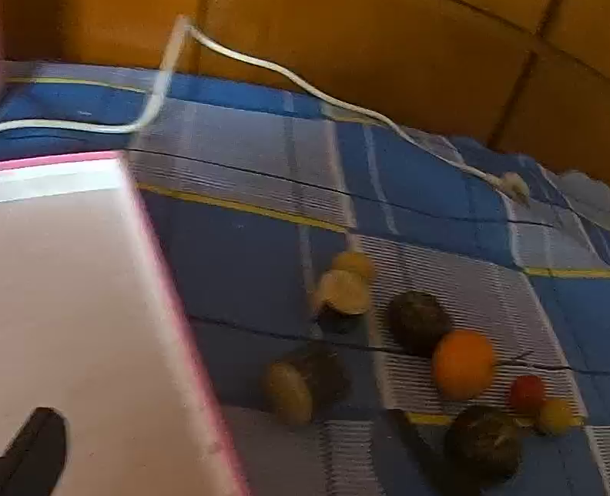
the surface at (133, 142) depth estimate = 35.7 cm
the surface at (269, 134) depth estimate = 42.7 cm
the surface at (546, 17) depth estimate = 48.0 cm
